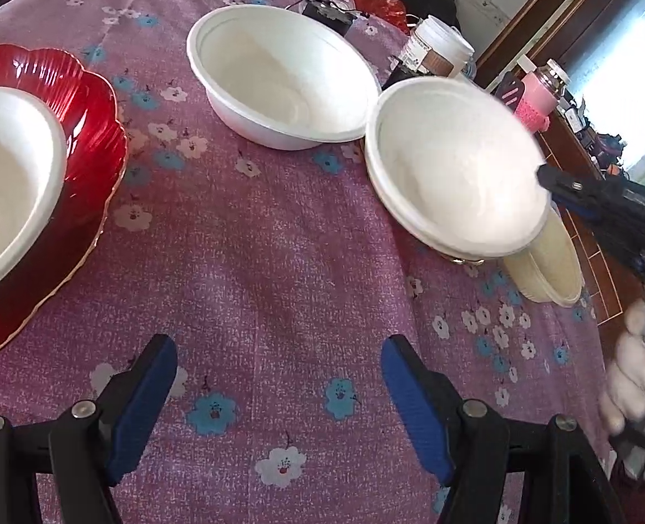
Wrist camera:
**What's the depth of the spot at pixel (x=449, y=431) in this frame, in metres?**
0.073 m.

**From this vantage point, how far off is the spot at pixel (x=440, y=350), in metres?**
0.235 m.

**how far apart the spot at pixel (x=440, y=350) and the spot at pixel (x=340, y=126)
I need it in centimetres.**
18.4 cm.

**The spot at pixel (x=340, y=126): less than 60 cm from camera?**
Yes.

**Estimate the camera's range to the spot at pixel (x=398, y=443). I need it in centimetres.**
18.3 cm.

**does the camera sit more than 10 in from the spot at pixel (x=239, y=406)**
No.

